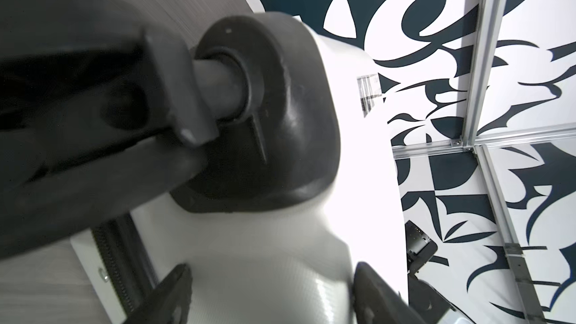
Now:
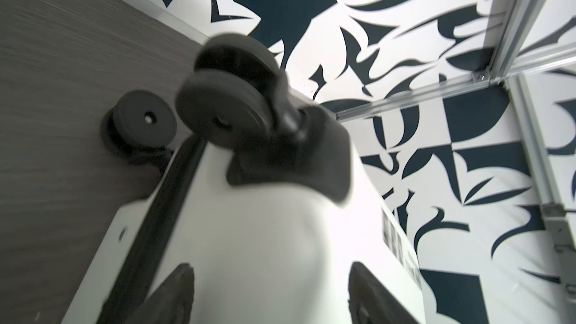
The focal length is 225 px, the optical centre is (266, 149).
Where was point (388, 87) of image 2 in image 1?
[387, 137]
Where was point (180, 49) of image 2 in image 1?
hidden
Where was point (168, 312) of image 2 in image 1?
on the gripper
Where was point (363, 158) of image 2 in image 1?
hidden
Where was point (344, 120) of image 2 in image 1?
hidden
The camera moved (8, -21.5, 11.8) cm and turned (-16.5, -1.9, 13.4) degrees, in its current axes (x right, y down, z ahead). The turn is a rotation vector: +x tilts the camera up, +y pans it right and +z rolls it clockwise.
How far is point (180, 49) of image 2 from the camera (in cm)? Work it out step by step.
In image 1: hidden, so can't triangulate
Estimated depth ~ 31.8 cm
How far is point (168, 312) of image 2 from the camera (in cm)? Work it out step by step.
In image 1: it moves with the camera, so can't triangulate
Estimated depth ~ 7.9 cm
